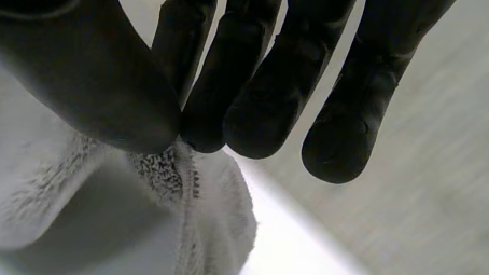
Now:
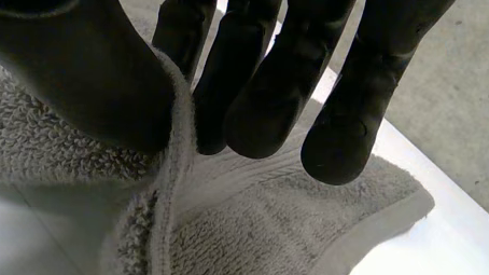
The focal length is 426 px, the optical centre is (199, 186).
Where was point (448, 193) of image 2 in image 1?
out of view
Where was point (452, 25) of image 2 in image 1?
[375, 168]
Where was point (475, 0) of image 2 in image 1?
[392, 149]
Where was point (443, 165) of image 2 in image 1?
out of view
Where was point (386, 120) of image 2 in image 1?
[325, 247]
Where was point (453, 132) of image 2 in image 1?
[385, 261]
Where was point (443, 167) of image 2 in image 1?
out of view
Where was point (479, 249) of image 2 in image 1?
out of view
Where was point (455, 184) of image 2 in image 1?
out of view
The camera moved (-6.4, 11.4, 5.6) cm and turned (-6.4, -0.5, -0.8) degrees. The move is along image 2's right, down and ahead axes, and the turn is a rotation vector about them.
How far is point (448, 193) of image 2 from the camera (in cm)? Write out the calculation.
In image 1: out of view, so can't triangulate
Depth ≈ 50.7 cm
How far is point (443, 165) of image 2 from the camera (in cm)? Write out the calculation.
In image 1: out of view, so can't triangulate
Depth ≈ 56.6 cm
